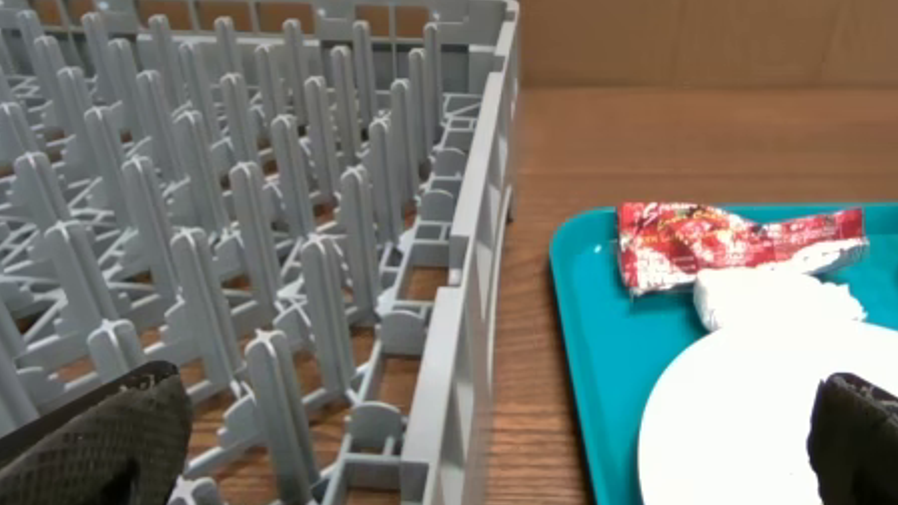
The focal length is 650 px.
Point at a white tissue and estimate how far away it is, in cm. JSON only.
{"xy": [738, 295], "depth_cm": 31.5}
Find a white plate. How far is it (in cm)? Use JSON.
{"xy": [726, 473], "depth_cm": 25.6}
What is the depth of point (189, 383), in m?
0.299
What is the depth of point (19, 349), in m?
0.295
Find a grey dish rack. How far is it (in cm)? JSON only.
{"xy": [143, 167], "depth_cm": 30.6}
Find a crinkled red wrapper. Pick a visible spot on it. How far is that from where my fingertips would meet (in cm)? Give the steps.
Where the fingertips would meet: at (496, 398), depth ≈ 9.5 cm
Crinkled red wrapper: at (682, 239), depth ≈ 35.9 cm
Forward = object depth − fingertip depth = 35.9 − 9.5 = 26.4 cm
Right of the fingertips ≈ 10.0 cm
Down from the fingertips ≈ 0.5 cm
Straight-line distance = √(forward² + right² + down²) = √(26.4² + 10.0² + 0.5²) = 28.2 cm
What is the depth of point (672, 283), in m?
0.350
